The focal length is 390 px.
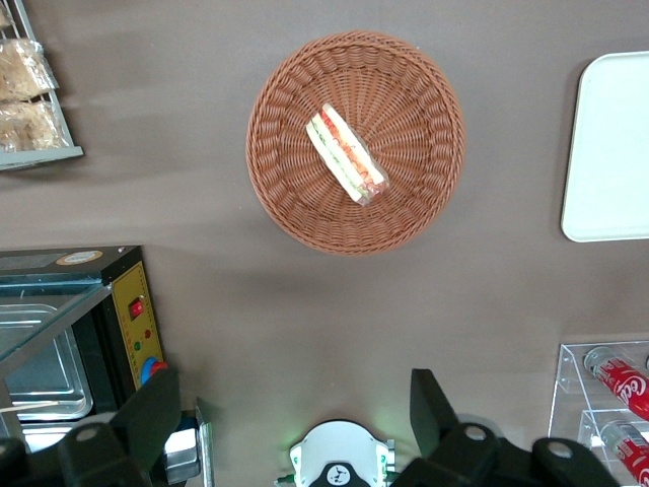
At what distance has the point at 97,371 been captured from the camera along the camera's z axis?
0.563 metres

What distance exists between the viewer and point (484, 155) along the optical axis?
0.580 metres

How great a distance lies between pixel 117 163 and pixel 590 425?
0.938m

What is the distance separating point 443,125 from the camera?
0.528 m

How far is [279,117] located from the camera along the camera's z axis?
549 millimetres

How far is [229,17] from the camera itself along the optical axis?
20.89 inches

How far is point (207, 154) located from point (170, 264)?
19.3cm

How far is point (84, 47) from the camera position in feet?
1.794

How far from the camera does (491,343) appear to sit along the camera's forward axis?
681 millimetres

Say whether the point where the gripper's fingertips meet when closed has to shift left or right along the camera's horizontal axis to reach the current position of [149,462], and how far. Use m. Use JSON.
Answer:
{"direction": "left", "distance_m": 0.045}

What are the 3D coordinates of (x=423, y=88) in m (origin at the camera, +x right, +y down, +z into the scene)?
(0.127, -0.212, 0.519)

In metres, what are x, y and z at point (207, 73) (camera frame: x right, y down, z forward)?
(-0.170, -0.248, 0.554)

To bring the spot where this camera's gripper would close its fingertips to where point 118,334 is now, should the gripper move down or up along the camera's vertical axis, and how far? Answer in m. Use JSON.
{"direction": "down", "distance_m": 0.070}

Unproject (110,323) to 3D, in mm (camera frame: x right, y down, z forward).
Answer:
(-301, 103, 542)

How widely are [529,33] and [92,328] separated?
2.344 ft

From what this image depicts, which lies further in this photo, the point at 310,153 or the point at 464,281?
the point at 464,281

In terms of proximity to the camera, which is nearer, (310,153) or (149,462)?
(149,462)

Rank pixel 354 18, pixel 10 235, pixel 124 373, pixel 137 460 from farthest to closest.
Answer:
pixel 10 235, pixel 124 373, pixel 354 18, pixel 137 460

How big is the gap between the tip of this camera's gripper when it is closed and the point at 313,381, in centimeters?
58.5

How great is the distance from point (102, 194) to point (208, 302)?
0.239 m

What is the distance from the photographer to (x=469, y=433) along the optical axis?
10.3 centimetres

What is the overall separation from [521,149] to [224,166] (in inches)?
17.44

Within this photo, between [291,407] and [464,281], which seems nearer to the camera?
[464,281]

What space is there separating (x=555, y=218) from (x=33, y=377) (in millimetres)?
848

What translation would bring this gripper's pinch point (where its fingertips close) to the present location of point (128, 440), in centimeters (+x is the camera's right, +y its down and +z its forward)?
(-4.5, 0.3, -5.1)

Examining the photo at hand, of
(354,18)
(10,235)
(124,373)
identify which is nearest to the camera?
(354,18)

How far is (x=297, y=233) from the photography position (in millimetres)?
568
